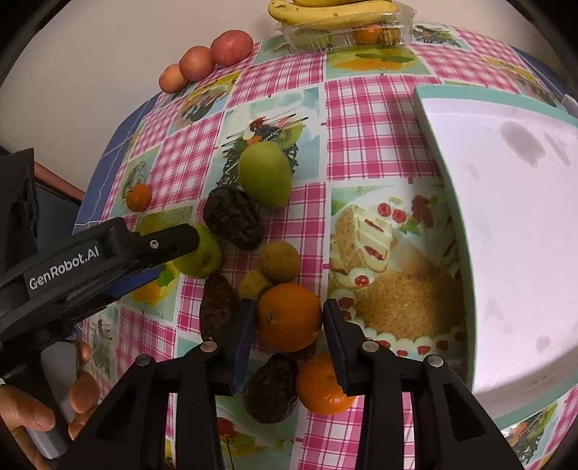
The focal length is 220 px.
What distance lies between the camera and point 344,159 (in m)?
0.155

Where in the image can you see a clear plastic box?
(346, 34)

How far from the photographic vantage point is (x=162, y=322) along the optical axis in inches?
7.02

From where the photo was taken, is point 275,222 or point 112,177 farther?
point 112,177

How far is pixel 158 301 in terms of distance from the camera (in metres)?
0.188

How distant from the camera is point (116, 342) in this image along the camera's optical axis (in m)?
0.203

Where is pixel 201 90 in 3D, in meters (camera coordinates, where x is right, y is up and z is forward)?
(-0.145, 0.265, 0.283)

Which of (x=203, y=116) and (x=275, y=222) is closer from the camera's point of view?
(x=275, y=222)

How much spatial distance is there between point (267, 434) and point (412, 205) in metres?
0.188

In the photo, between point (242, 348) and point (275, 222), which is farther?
point (275, 222)

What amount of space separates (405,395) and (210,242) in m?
0.166

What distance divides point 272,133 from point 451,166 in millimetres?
156

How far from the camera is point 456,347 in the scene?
3.72 inches

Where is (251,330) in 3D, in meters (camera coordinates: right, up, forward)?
(-0.017, -0.037, 0.095)

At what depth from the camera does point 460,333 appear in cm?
9.6

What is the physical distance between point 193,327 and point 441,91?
0.912 feet

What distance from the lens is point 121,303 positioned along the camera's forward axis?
0.215 meters

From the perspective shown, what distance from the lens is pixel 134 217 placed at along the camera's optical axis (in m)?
0.249
